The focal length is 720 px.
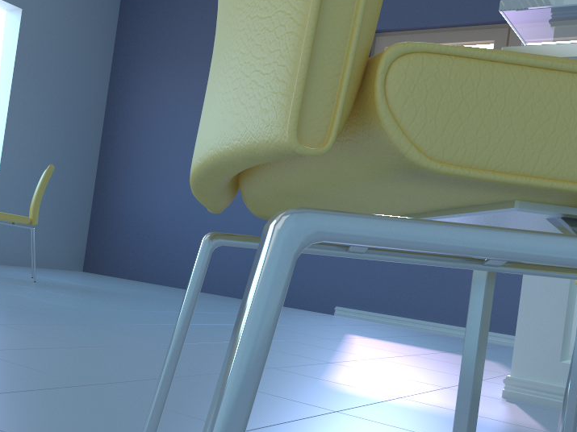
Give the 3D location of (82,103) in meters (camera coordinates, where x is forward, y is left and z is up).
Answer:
(6.06, 1.75, 0.96)

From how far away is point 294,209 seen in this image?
21cm

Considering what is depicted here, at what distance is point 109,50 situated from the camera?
20.6 feet

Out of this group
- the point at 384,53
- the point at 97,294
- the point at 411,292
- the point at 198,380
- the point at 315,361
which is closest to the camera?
the point at 384,53

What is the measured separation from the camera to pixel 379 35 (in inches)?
198

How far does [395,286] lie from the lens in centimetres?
466

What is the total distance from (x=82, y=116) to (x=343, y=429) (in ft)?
17.1

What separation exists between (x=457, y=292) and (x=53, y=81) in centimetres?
360

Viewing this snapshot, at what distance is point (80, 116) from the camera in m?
6.05

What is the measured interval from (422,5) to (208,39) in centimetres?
178

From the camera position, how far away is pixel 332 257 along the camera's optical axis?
493 cm

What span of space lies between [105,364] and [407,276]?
10.4 feet

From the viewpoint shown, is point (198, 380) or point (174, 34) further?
point (174, 34)

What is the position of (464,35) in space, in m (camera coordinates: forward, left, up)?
(4.70, -1.13, 1.15)

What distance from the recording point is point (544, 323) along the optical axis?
2.07 meters

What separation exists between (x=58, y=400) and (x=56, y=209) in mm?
4899

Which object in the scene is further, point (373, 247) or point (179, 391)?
point (179, 391)

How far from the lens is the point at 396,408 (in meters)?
1.66

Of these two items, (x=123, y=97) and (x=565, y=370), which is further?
(x=123, y=97)

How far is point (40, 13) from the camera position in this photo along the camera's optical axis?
5.64 m

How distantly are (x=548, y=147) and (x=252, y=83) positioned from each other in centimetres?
10

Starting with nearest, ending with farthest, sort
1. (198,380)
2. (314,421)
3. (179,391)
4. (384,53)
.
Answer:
(384,53) < (314,421) < (179,391) < (198,380)

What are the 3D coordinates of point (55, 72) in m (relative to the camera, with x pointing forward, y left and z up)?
(5.80, 1.90, 1.17)
